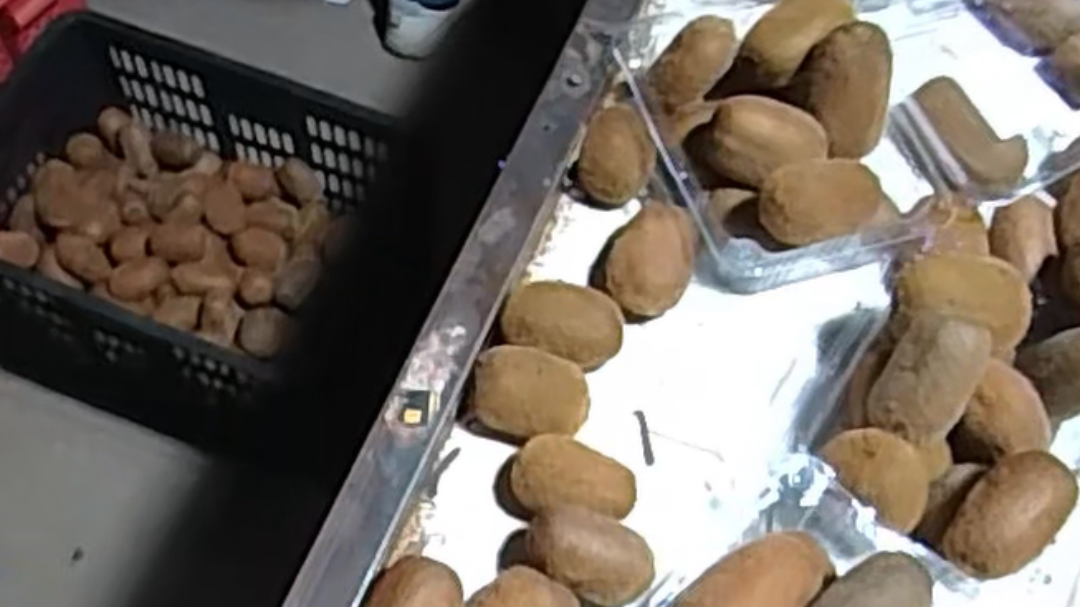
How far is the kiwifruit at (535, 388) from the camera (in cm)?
54.5
